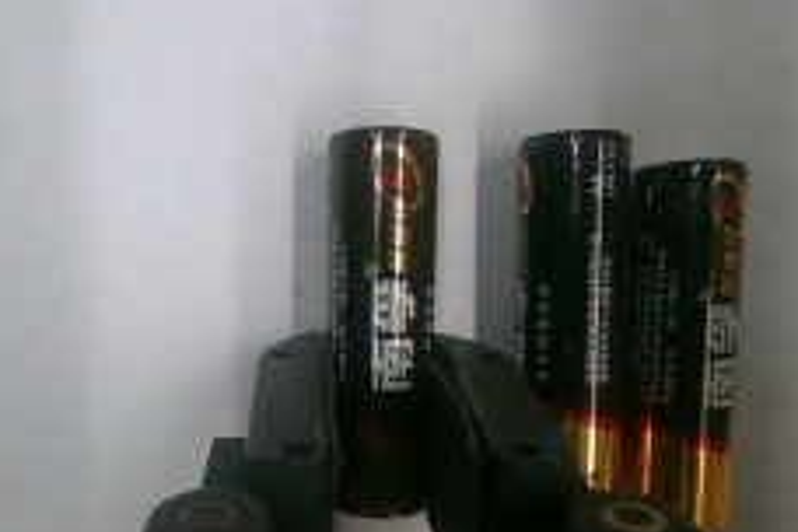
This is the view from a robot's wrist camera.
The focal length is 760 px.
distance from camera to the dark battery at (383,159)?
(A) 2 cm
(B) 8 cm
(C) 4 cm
B

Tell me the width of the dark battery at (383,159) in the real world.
1 cm

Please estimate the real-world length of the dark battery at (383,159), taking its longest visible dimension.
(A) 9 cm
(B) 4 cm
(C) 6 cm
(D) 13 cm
B

